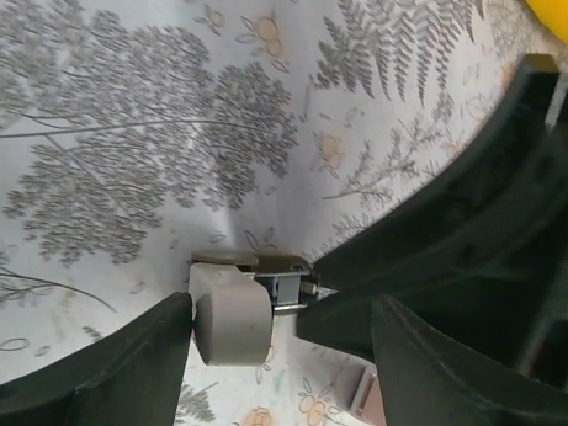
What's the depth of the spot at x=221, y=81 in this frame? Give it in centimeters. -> It's about 19.4 centimeters away.
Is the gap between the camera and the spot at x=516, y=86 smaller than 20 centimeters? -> yes
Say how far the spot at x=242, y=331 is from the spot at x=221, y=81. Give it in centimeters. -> They're about 10.1 centimeters apart.
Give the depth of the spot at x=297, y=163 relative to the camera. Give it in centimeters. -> 22.2 centimeters from the camera.
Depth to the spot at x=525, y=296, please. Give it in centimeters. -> Around 13.7 centimeters.
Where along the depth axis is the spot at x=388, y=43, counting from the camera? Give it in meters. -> 0.255 meters.
